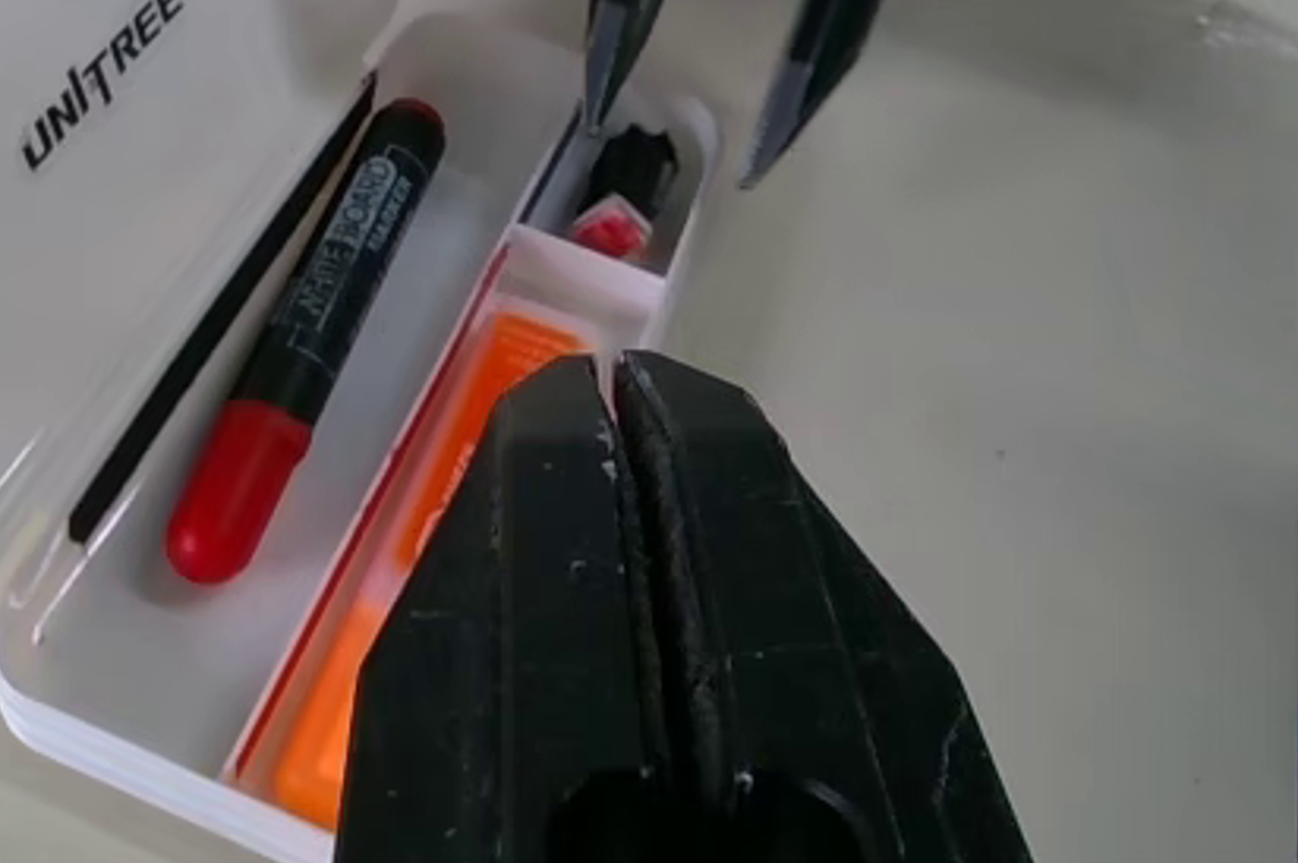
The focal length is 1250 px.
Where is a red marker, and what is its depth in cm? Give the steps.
Location: (259, 439)
Endpoints: (268, 322), (344, 360)
Apparent size = √((344 - 268)² + (360 - 322)²) = 85 px
Real size ≈ 1.7 cm
Depth = focal length × real size / apparent size = 1250 × 1.7 / 85 = 25.0 cm
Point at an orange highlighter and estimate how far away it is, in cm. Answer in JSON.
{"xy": [511, 344], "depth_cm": 25.9}
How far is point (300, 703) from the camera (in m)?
0.210
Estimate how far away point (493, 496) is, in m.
0.074
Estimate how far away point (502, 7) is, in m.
0.346
